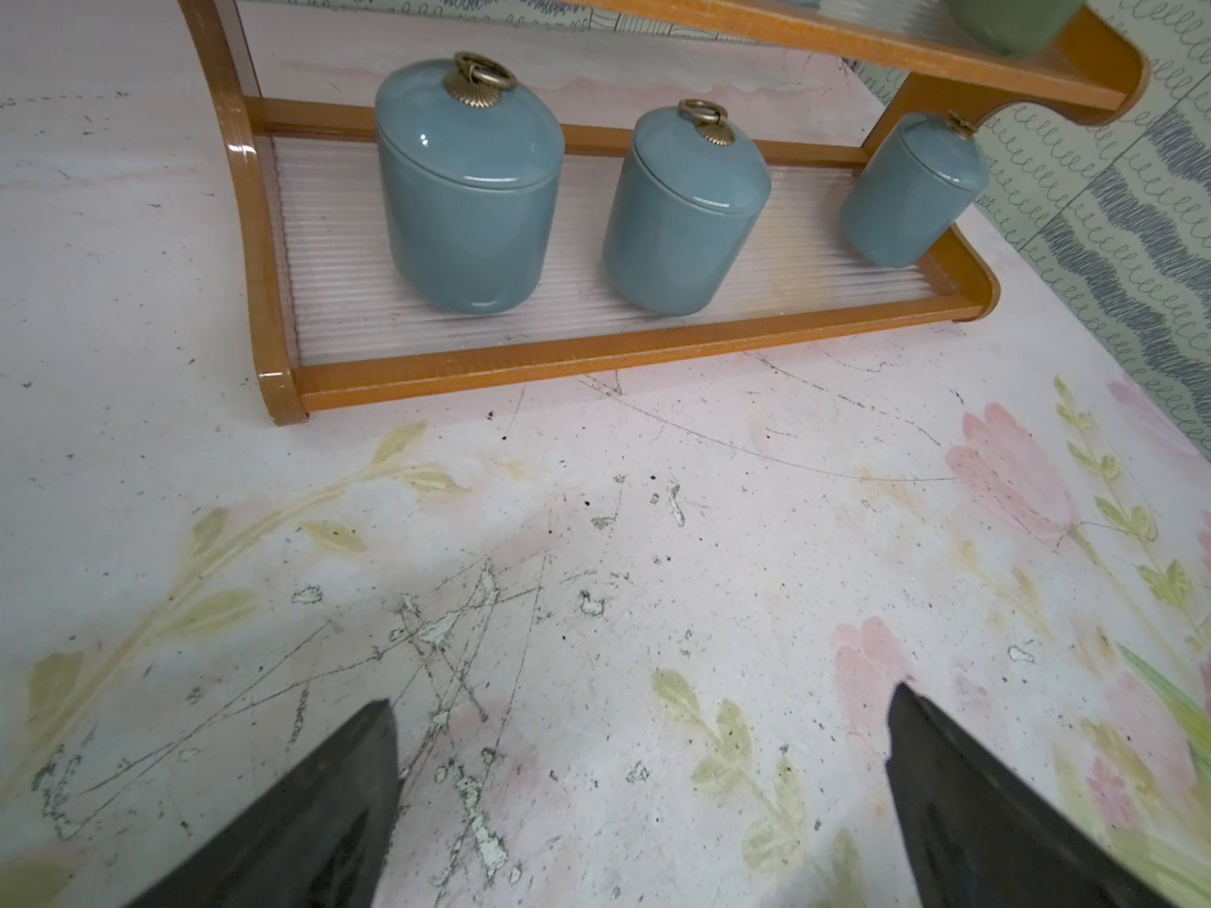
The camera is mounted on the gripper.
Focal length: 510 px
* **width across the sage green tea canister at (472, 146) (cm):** 7.2
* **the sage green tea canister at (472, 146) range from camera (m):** 0.197
